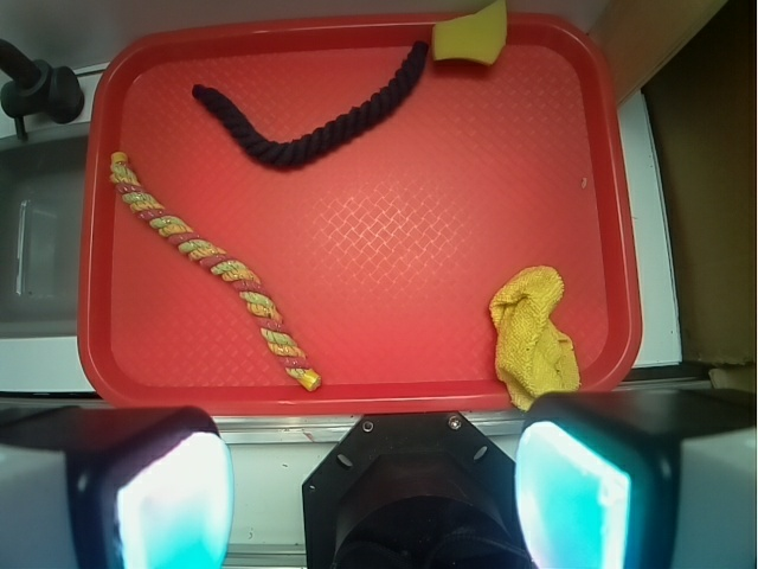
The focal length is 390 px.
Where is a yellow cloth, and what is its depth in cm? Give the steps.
Location: (535, 339)
Endpoints: (496, 344), (562, 333)
Size in the image = √((562 - 496)² + (344 - 333)²) = 67 px
Actual size ≈ 5.2 cm
Depth = focal length × actual size / size in the image = 390 × 5.2 / 67 = 30.3 cm
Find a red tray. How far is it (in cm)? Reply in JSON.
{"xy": [355, 261], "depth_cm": 31.2}
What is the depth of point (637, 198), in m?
0.320
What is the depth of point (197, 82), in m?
0.331
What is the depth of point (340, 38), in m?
0.324
